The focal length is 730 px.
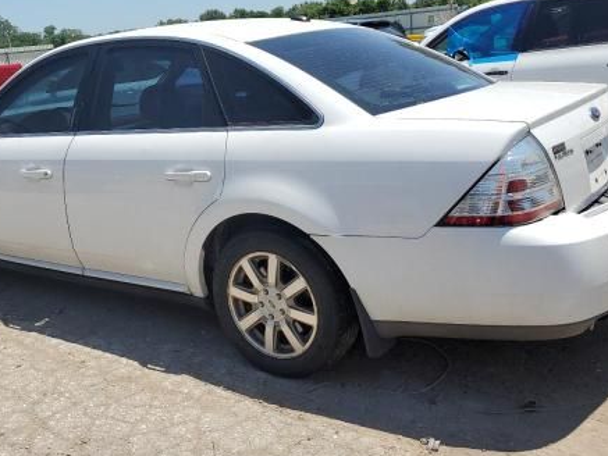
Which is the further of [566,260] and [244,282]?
[244,282]

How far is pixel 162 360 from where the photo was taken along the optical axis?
3.79 metres

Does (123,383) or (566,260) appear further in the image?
(123,383)

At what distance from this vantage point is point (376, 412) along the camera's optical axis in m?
3.15

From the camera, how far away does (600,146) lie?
3343 mm

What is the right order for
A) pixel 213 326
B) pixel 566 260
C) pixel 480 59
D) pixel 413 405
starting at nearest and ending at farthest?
1. pixel 566 260
2. pixel 413 405
3. pixel 213 326
4. pixel 480 59

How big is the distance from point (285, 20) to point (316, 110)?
1.23m

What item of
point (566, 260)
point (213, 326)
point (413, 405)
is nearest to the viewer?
point (566, 260)

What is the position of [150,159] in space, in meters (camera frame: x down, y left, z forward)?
(-0.34, 0.75, 3.57)

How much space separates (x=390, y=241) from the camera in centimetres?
290

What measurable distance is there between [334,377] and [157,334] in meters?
1.18

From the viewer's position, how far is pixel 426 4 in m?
47.6

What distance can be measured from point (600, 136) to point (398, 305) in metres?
1.24

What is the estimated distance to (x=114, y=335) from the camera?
413 centimetres

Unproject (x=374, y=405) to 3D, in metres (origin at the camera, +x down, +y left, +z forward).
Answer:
(0.76, -0.30, 3.21)

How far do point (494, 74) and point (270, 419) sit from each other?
14.7 ft

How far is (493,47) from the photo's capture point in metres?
6.78

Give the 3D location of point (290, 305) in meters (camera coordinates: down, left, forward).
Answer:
(0.34, 0.06, 3.28)

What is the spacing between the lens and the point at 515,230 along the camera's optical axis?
2.72 metres

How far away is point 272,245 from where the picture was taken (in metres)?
3.20

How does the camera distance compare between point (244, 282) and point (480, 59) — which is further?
point (480, 59)

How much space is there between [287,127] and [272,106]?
0.16m

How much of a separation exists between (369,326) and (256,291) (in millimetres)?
571
